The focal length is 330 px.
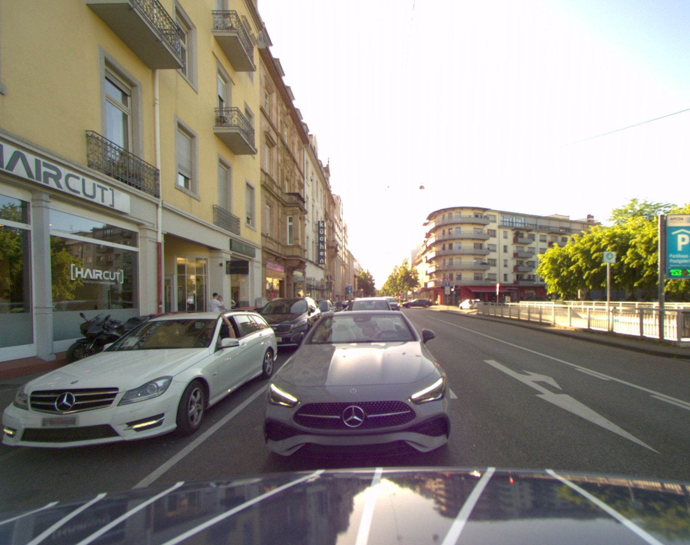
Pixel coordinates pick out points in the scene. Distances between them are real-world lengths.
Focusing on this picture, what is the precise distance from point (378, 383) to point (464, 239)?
201 feet

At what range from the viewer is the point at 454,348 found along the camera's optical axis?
10191mm

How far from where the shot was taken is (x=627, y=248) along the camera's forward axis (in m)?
24.3

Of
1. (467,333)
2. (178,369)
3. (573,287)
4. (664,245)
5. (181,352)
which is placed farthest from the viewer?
(573,287)

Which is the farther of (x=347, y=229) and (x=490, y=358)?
(x=347, y=229)

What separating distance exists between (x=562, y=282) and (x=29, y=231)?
117 ft

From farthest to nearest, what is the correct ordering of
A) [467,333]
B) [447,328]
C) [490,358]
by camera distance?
[447,328]
[467,333]
[490,358]

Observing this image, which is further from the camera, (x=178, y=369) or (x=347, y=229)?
(x=347, y=229)

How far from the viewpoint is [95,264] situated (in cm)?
1219

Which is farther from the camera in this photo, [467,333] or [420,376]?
[467,333]

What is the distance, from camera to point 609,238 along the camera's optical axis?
25466 mm

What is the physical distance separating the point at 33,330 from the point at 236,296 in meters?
15.1

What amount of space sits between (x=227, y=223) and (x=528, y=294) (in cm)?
6444

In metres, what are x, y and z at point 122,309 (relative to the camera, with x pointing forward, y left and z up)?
(11.32, 7.00, -1.22)

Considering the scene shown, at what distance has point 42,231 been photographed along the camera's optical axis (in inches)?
294

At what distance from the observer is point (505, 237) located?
2474 inches

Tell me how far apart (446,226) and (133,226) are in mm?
57757

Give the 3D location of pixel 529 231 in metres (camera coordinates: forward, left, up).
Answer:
(64.59, -37.55, 8.25)

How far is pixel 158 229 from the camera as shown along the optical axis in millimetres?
10854

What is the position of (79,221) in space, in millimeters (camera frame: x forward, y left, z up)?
(8600, 6104, 1137)

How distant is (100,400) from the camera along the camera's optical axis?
3.53 m

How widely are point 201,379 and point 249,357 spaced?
5.05 ft

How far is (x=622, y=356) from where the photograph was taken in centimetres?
861
